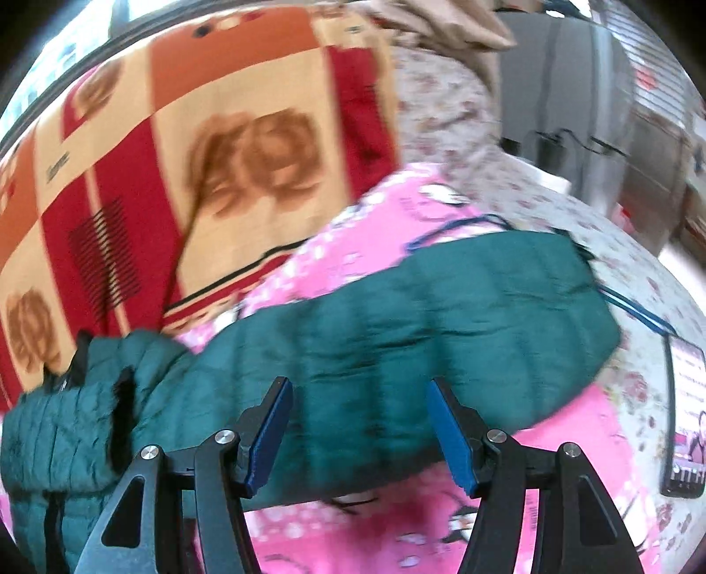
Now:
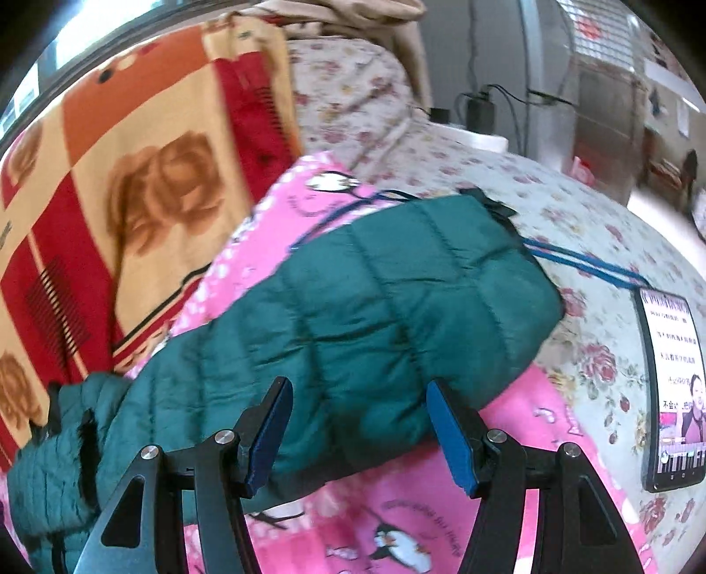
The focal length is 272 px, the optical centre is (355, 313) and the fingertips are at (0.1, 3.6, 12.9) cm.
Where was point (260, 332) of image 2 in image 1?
[381, 318]
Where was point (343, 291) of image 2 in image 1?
[472, 294]
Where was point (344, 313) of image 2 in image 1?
[473, 313]
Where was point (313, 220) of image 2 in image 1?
[429, 226]
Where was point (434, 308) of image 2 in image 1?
[541, 321]
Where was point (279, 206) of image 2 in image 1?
[391, 204]
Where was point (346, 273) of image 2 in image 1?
[475, 280]
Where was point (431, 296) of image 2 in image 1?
[538, 312]
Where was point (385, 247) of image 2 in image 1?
[508, 265]
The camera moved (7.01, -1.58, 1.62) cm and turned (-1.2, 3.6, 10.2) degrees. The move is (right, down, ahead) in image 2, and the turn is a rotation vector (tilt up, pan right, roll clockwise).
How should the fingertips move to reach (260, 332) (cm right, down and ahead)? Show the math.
In image 1: (381, 318)
Lens distortion: small
With the camera's turn undone = (381, 318) rotated by (1.2, -3.6, -10.2) degrees = (364, 309)
Disparity in x = 364 - 260 = 104 px
Pixels from centre = 364 - 355 = 9 px
Depth = (focal length * move right - pixels from centre * move ahead) / disparity = (272 * 7.01 - 9 * 1.62) / 104 = (1906.72 - 14.58) / 104 = 1892.14 / 104 = 18.2 cm
Right of the camera ~ -6.7 cm
Down from the camera ~ 1.4 cm
From the fingertips = (right, down, depth) - fingertips = (-6.7, 1.4, 18.2) - (0.1, 3.6, 12.9) = (-6.8, -2.2, 5.3) cm
Between the fingers? no
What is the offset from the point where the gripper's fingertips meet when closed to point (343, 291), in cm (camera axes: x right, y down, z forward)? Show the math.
In image 1: (472, 294)
Lens distortion: too large to triangulate
Depth ~ 15.8 cm
Right of the camera = (x - centre x) * depth / focal length = (343 - 355) * 15.8 / 272 = -0.7 cm
Down from the camera = (y - centre y) * depth / focal length = (291 - 313) * 15.8 / 272 = -1.3 cm
From the fingertips = (right, down, depth) - fingertips = (-0.7, -1.3, 15.8) - (0.1, 3.6, 12.9) = (-0.8, -4.9, 2.9) cm
Between the fingers? no
